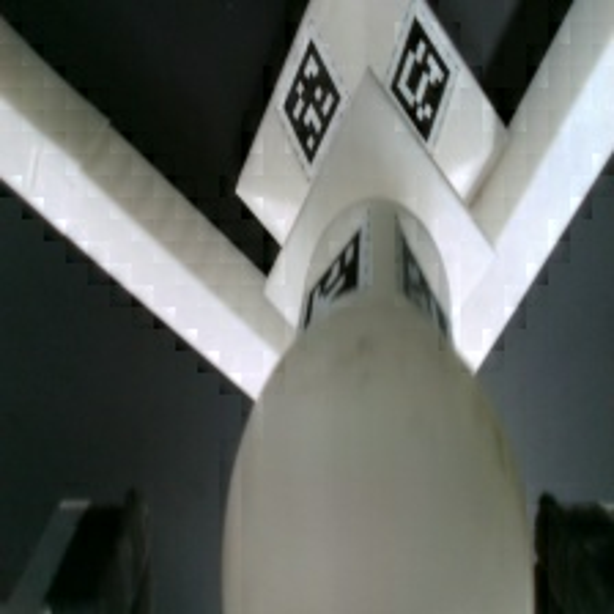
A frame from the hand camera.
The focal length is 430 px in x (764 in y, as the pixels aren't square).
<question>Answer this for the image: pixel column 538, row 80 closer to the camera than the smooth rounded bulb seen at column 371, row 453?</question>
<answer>Nope</answer>
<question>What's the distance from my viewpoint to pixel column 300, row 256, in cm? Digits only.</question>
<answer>15.2</answer>
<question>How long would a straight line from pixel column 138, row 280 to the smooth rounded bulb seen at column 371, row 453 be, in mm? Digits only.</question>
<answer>136</answer>
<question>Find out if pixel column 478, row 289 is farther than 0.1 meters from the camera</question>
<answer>Yep</answer>
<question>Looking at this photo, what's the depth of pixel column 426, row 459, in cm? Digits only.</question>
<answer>7.8</answer>
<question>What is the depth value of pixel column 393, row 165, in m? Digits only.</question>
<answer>0.139</answer>
